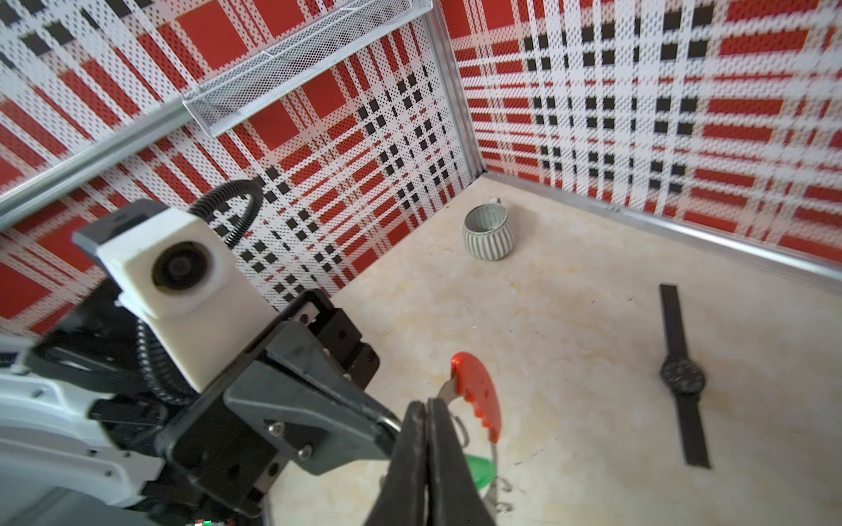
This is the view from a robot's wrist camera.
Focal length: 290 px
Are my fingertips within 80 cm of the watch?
yes
